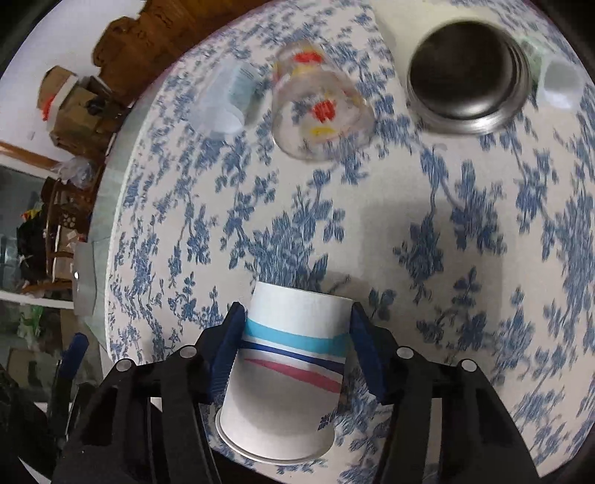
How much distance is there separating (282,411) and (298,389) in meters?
0.014

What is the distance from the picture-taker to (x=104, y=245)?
1.321ft

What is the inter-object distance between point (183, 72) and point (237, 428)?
658 mm

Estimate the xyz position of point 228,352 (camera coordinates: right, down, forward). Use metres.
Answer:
(-0.029, 0.043, 0.089)

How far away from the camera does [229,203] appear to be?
0.653ft

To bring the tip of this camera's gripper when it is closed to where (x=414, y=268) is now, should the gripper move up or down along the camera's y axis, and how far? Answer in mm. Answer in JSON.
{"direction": "up", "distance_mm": 26}

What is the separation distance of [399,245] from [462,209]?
4.8 centimetres

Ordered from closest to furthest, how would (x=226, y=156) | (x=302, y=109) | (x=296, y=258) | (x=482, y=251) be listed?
(x=482, y=251)
(x=296, y=258)
(x=302, y=109)
(x=226, y=156)

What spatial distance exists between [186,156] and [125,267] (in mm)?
208

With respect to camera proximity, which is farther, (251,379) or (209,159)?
(209,159)

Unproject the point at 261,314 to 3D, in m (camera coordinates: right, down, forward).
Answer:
(-0.016, 0.030, 0.104)

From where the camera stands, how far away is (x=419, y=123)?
13.1 centimetres

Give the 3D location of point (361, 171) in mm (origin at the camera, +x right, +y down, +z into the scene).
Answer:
(45, -55, 147)

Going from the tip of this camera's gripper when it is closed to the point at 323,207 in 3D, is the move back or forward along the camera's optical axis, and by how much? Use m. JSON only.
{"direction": "forward", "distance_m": 0.027}

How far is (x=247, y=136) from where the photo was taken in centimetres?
20.7

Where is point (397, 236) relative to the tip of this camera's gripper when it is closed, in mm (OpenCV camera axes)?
(61, -45, 1)

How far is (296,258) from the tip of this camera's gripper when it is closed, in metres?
0.043

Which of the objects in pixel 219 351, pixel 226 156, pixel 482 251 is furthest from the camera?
pixel 226 156

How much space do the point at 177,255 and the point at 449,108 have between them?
281 mm

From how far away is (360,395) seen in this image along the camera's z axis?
12.2 centimetres

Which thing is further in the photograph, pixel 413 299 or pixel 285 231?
pixel 285 231

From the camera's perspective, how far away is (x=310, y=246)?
15.6 centimetres

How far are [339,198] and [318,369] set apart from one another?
4.25 inches

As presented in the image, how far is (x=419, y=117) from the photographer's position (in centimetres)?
13.1

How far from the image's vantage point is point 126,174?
387 mm

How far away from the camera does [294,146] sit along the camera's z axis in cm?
17.8

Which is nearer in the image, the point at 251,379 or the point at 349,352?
the point at 251,379
